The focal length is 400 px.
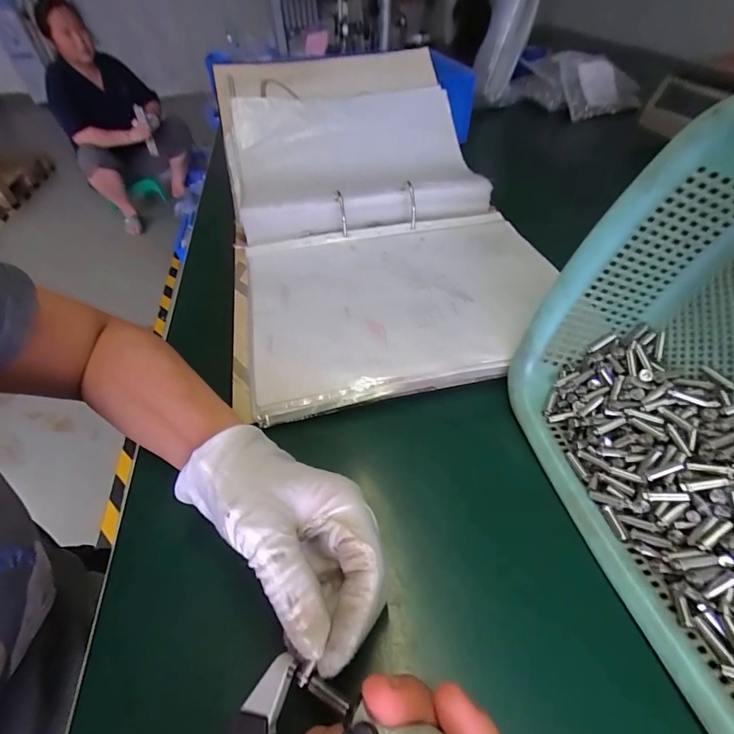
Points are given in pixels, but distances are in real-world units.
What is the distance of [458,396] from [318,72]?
483 millimetres

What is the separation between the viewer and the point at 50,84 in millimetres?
1366

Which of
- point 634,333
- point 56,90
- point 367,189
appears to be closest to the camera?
point 634,333

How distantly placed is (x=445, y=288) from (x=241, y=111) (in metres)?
0.37

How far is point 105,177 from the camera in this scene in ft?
5.16

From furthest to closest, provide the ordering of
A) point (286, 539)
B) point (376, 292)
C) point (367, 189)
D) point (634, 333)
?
point (367, 189) > point (376, 292) > point (634, 333) > point (286, 539)

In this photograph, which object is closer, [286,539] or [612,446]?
[286,539]

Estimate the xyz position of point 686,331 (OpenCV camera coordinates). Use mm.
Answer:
(215, -24, 267)

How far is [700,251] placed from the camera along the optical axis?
25.1 cm

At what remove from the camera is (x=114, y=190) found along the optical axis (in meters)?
1.62

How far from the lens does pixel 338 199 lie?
43.6 cm

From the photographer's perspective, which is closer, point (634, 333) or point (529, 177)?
point (634, 333)

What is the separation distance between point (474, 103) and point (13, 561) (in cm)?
95.8

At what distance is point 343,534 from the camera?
189mm

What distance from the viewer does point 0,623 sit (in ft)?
0.60

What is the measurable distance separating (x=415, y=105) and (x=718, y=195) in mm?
438

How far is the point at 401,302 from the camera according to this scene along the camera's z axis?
1.225 feet

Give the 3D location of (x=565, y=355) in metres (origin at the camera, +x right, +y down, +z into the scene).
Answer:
(0.150, -0.009, 0.299)

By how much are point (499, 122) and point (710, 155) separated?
2.561ft

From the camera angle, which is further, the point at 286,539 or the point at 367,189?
the point at 367,189

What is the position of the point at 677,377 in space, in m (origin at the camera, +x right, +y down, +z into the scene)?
(0.205, 0.007, 0.262)

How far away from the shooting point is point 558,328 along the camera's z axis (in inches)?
11.22

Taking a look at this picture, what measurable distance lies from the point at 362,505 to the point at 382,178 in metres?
0.42
